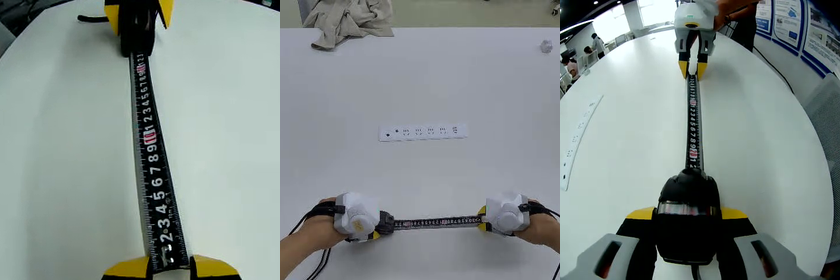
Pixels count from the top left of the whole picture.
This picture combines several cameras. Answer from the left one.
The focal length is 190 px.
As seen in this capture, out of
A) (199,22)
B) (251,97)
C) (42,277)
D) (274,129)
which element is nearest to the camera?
(42,277)

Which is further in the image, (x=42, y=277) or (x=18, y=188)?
(x=18, y=188)

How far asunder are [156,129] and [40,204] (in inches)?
4.78

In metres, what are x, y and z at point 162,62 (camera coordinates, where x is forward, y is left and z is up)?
(0.236, -0.027, 0.102)

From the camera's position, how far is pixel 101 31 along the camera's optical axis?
301 millimetres

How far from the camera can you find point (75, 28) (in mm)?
327

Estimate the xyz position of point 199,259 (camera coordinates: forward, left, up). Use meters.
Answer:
(0.089, -0.032, -0.067)

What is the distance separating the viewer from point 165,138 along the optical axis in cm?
17.2

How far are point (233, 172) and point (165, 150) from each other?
63 mm

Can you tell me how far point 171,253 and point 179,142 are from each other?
0.316 ft

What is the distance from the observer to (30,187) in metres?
0.154

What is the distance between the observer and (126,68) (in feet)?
0.760

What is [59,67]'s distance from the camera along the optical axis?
24.8 cm

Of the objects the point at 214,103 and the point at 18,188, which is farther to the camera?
the point at 214,103

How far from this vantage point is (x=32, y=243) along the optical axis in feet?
0.415

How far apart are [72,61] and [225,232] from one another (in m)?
0.282

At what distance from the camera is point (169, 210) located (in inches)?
4.76

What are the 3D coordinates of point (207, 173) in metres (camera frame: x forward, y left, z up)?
(0.152, -0.056, -0.027)

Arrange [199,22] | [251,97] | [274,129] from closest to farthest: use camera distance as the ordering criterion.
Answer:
[274,129], [251,97], [199,22]

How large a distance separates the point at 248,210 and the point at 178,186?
0.063 m

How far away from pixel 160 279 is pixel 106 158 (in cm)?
10.7

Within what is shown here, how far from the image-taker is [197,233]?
4.95 inches
